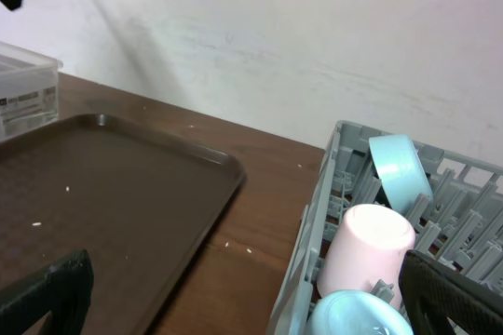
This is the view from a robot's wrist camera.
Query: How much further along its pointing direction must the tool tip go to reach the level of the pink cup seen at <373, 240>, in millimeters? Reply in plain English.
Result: Moving straight along its axis, the tool tip reaches the level of the pink cup seen at <373, 240> after 116 millimeters.
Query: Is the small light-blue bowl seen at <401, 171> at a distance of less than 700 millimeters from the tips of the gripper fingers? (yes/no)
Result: Yes
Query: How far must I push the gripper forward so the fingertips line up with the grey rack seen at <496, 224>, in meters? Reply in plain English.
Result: The fingertips would draw level with the grey rack seen at <496, 224> after a forward move of 0.230 meters.
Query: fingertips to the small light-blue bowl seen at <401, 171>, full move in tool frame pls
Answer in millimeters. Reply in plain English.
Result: In the end effector's own frame, reaching the small light-blue bowl seen at <401, 171> takes a move of 184 millimeters right, 87 millimeters down and 259 millimeters forward.
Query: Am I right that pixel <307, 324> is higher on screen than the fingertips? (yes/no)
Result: No.
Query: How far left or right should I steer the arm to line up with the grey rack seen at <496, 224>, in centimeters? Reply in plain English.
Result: The lateral move that lines the hand up with the grey rack seen at <496, 224> is 29.8 centimeters right.
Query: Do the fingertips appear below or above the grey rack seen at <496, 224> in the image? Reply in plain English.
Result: The fingertips appear below the grey rack seen at <496, 224> in the image.
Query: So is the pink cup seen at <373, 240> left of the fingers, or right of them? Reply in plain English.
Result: The pink cup seen at <373, 240> is positioned to the gripper's right.
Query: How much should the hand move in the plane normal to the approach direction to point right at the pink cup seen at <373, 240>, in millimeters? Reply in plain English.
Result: The alignment correction needed for the pink cup seen at <373, 240> in the end effector's frame is 97 millimeters right and 78 millimeters down.
